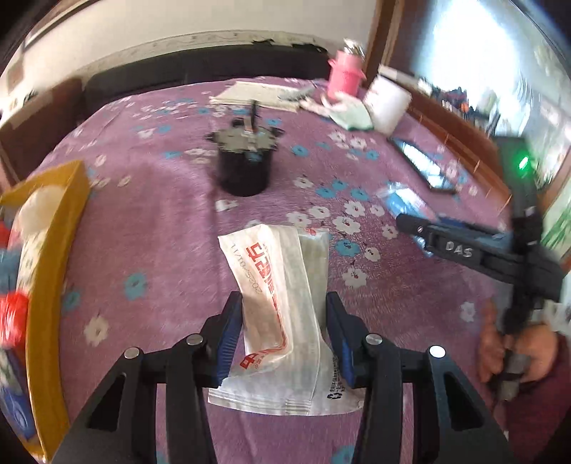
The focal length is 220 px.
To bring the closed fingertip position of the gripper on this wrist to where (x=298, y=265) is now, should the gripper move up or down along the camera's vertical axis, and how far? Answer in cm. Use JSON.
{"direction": "up", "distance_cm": 2.1}

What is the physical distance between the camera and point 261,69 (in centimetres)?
110.6

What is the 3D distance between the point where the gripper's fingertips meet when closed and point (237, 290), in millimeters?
38

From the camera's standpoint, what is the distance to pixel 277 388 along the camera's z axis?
86 millimetres

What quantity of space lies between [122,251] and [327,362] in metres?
0.178

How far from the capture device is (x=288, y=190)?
224 millimetres

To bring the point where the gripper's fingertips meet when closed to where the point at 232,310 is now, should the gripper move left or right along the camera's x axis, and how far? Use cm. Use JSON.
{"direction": "left", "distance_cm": 2.4}

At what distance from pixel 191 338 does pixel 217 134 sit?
0.179m

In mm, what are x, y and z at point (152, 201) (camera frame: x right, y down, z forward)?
(-133, -39, 192)

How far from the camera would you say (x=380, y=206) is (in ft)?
0.755

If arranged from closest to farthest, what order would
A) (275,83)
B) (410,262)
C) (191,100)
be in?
1. (410,262)
2. (191,100)
3. (275,83)

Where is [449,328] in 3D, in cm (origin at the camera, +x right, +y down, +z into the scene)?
(14.9, 7.9, 14.4)

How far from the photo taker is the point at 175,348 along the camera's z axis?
6.6 cm

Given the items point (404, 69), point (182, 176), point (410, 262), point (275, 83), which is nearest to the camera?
point (410, 262)

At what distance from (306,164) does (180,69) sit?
4.553ft

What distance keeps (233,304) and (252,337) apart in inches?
1.04

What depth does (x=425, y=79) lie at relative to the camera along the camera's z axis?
88.7 cm

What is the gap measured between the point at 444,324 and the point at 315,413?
142 millimetres

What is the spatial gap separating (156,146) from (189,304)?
0.783 ft

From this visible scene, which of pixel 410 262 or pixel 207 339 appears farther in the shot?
pixel 410 262

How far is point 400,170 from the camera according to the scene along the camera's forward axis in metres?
0.293

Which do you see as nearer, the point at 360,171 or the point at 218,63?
the point at 360,171

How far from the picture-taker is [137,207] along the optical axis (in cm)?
18.5

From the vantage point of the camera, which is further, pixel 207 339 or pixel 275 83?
pixel 275 83

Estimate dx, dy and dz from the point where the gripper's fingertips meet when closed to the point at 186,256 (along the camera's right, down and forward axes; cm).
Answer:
(-7.7, -2.2, 3.0)

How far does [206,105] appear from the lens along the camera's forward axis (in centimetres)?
37.1

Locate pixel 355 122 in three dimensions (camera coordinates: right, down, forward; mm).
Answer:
(131, -214, 345)
